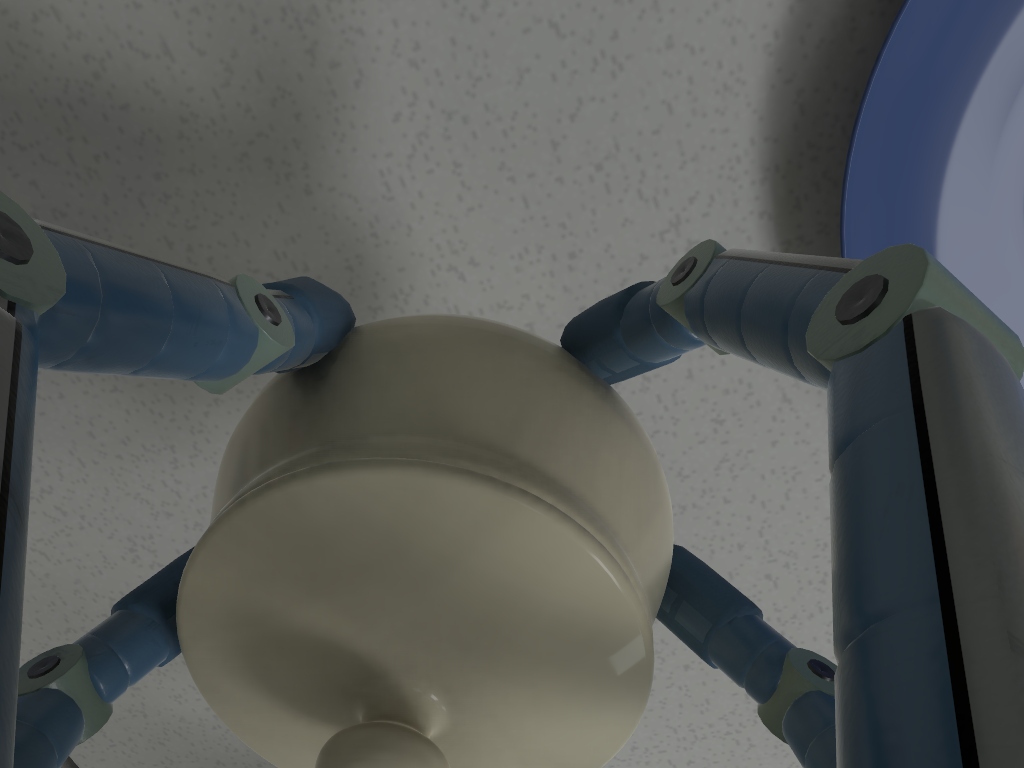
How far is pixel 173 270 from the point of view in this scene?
99 millimetres

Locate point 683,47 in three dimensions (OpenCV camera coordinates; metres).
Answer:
(0.043, -0.083, 0.210)

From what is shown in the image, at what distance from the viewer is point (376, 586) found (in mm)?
122

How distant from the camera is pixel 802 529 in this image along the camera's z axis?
275 millimetres

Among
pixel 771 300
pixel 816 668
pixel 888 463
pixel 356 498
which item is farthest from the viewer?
pixel 816 668

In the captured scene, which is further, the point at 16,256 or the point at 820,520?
the point at 820,520

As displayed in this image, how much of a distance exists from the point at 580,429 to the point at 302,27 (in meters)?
0.140

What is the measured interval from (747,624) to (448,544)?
0.225ft

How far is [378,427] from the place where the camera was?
0.129 metres

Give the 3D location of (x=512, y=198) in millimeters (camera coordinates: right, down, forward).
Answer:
(0, -51, 231)

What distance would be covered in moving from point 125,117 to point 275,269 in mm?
56

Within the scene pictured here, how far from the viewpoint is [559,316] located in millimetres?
246

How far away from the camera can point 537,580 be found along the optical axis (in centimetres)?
12.2

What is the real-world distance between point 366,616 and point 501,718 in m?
0.028

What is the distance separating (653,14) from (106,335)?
0.548 feet

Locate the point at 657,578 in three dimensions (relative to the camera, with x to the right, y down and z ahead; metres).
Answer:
(0.025, 0.034, 0.147)

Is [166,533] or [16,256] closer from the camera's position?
[16,256]

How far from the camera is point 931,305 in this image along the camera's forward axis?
0.073 meters

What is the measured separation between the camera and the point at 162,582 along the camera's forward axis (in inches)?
6.23

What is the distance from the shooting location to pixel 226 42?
0.218 meters

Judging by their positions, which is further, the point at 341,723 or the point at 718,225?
the point at 718,225

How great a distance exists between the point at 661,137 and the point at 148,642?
167 mm

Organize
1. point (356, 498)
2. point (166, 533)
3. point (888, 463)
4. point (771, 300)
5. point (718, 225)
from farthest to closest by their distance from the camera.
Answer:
point (166, 533), point (718, 225), point (356, 498), point (771, 300), point (888, 463)
